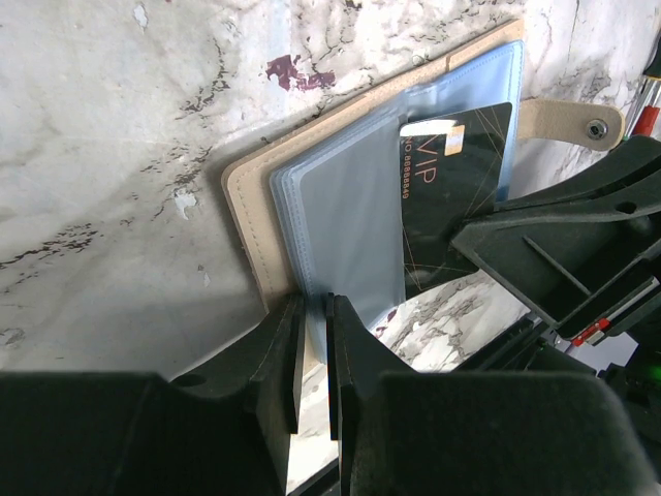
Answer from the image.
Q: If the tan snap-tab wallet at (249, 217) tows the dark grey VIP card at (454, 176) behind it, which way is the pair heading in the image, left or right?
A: left
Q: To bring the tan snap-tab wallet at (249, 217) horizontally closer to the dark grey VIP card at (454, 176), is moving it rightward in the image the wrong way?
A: no
